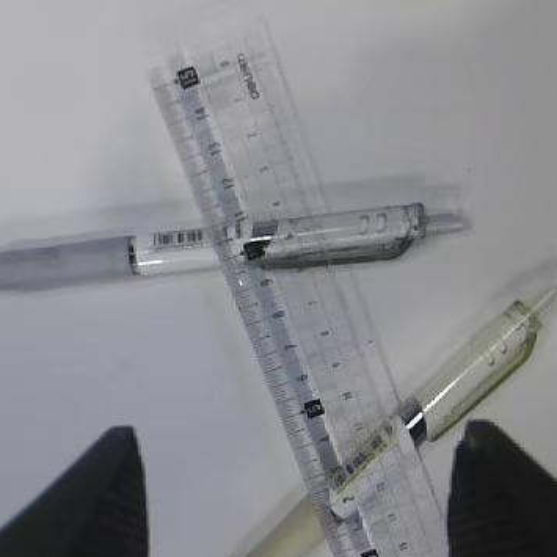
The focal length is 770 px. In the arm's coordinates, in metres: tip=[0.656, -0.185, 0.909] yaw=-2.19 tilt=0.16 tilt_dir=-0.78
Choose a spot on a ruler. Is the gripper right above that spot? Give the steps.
Ruler: at (225, 101)
Where the gripper would land: (278, 273)
Gap right in the image ~ -0.014 m
Gap up in the image ~ 0.049 m
Image right, in the arm's axes = (cos(yaw), sin(yaw)) = (cos(-2.19), sin(-2.19)) = (-0.580, -0.814)
Image up, in the arm's axes = (-sin(yaw), cos(yaw)) = (0.814, -0.580)
Move = gap right * image right + gap up * image up = -0.014 * (-0.580, -0.814) + 0.049 * (0.814, -0.580) = (0.048, -0.017) m
New position = tip + move = (0.656, -0.185) + (0.048, -0.017) = (0.704, -0.202) m
Length of the move = sqrt(0.048**2 + (-0.017)**2) = 0.051 m
Lined up (within 0.02 m)? 0.051 >= 0.02, so no
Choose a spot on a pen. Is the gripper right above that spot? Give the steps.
Pen: at (499, 349)
Where the gripper would land: (278, 273)
Gap right in the image ~ 0.065 m
Gap up in the image ~ -0.022 m
Image right, in the arm's axes = (cos(yaw), sin(yaw)) = (cos(-2.19), sin(-2.19)) = (-0.580, -0.814)
Image up, in the arm's axes = (-sin(yaw), cos(yaw)) = (0.814, -0.580)
Move = gap right * image right + gap up * image up = 0.065 * (-0.580, -0.814) + (-0.022) * (0.814, -0.580) = (-0.056, -0.040) m
New position = tip + move = (0.656, -0.185) + (-0.056, -0.040) = (0.600, -0.225) m
Length of the move = sqrt((-0.056)**2 + (-0.040)**2) = 0.069 m
Lined up (within 0.02 m)? 0.069 >= 0.02, so no
